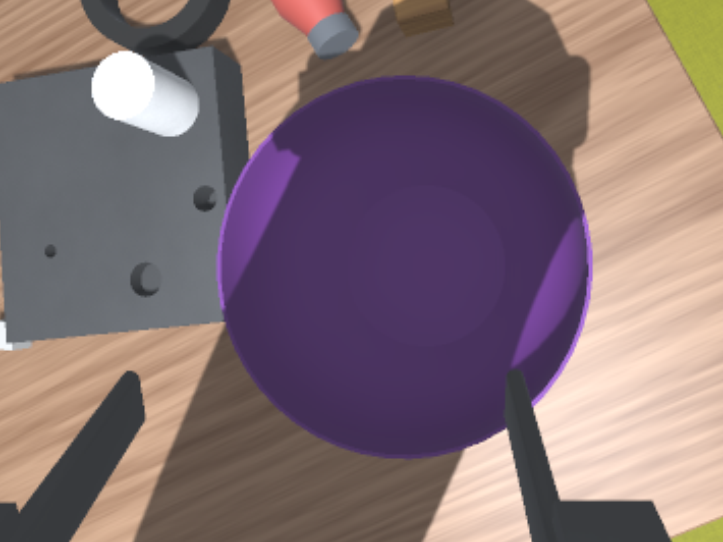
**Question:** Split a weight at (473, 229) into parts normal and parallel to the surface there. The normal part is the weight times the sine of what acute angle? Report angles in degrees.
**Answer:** About 90°.

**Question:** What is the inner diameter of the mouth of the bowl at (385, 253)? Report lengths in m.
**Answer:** About 0.19 m.

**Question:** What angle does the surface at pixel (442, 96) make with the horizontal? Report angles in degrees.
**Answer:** About 84°.

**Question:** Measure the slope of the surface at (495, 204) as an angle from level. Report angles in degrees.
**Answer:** About 39°.

